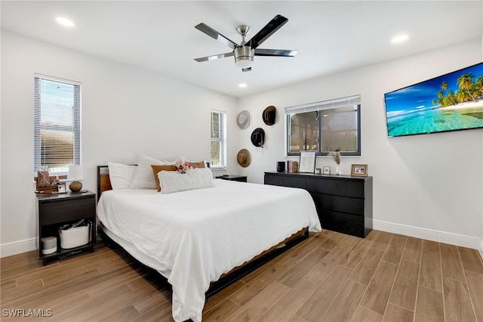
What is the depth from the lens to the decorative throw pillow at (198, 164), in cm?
385.7
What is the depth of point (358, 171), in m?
3.675
